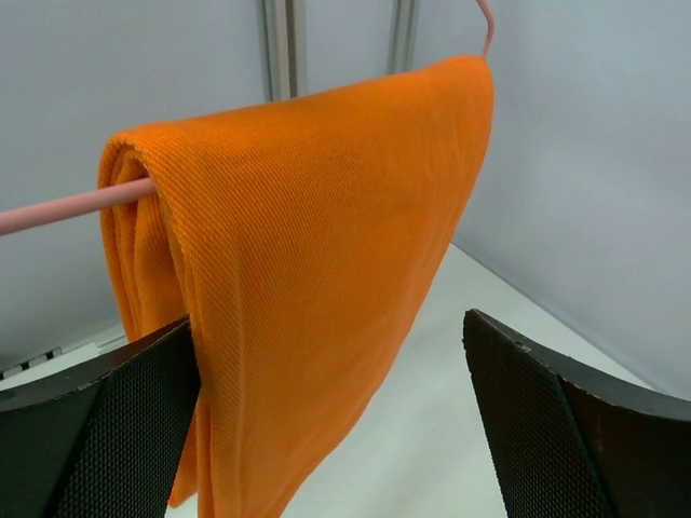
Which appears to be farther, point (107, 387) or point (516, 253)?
point (516, 253)

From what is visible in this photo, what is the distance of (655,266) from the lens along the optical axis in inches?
20.74

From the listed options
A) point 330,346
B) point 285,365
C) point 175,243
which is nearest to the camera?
point 175,243

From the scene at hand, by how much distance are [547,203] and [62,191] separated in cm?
64.9

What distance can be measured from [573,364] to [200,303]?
0.09m

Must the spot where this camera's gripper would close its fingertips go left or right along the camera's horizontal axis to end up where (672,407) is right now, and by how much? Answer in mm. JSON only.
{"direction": "right", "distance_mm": 60}

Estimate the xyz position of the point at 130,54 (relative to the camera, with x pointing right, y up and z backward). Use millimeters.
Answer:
(-243, 235, -472)

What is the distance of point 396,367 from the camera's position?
1.900 ft

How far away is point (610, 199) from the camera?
0.54 meters

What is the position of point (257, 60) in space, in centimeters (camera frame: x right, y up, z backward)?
(-11.9, 27.3, -56.7)

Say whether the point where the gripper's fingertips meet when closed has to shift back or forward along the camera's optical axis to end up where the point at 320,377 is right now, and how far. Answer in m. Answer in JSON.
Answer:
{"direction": "forward", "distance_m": 0.025}

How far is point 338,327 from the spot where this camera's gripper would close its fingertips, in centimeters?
2.0

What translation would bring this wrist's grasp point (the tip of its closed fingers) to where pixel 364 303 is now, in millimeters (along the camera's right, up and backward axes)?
(12, 3, -30)

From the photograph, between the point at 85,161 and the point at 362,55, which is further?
the point at 362,55

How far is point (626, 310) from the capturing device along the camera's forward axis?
22.79 inches

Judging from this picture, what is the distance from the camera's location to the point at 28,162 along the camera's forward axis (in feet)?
1.55

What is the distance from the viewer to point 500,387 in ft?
0.39

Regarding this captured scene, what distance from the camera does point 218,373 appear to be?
12.1cm

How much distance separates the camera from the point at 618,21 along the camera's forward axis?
459 millimetres

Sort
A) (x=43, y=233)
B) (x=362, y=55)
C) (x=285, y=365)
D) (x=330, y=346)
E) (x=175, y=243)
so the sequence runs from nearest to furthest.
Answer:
(x=175, y=243) < (x=285, y=365) < (x=330, y=346) < (x=43, y=233) < (x=362, y=55)

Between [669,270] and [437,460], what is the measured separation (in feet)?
1.21

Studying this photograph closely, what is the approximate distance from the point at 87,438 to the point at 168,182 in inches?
2.16

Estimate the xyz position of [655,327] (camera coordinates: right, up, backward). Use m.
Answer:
(0.413, -0.086, -0.556)

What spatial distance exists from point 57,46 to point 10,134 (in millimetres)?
107

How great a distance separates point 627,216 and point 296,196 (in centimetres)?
55.5

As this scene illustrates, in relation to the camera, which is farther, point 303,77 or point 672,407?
point 303,77

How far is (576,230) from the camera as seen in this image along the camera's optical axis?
59.3cm
